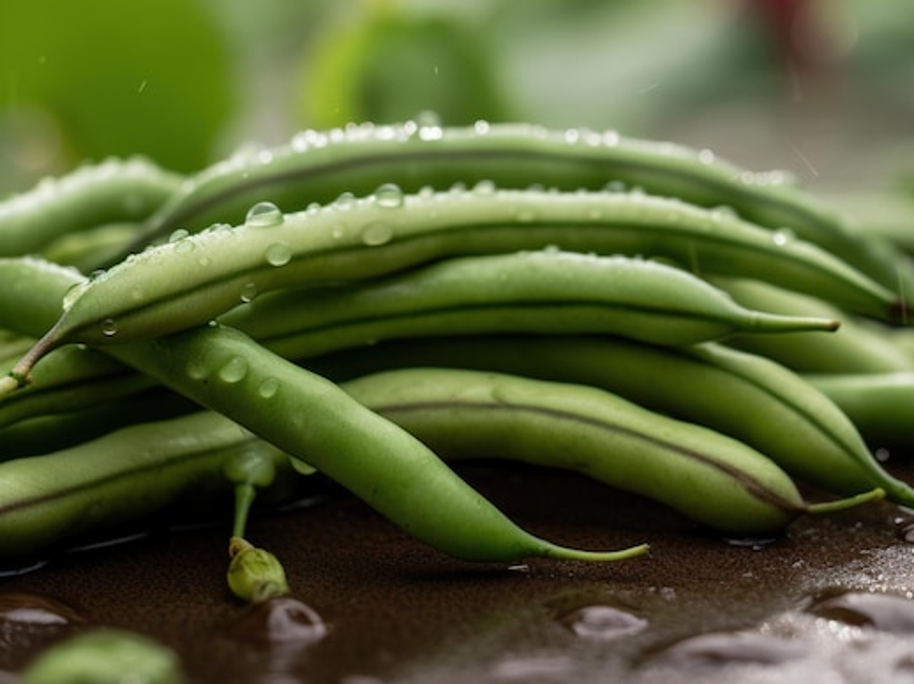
### Out of the dew drop at (731,649) and the curved green bean at (577,166), which is closer in?
Pretty sure it's the dew drop.

### Find the distance between the blurred green leaf at (403,73) and the camera. (in m)
0.486 meters from the camera.

### How far is the spot at pixel (406,323) from where the picture was taken (m)?
I'd say 0.313 meters.

